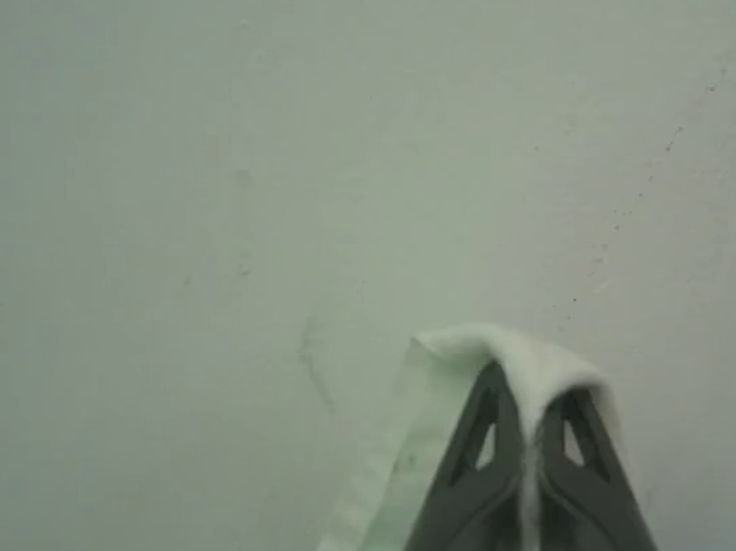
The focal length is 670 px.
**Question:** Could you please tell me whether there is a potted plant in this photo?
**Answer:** No, there is no potted plant in view.

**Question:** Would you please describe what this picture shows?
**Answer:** A dark two-fingered gripper holds a piece of white cloth in front of a pale, greenish-grey surface with faint scuffs and small dark specks.

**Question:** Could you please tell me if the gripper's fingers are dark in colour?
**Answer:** Yes, the gripper's fingers are dark.

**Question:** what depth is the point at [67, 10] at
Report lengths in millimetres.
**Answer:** ~178 mm

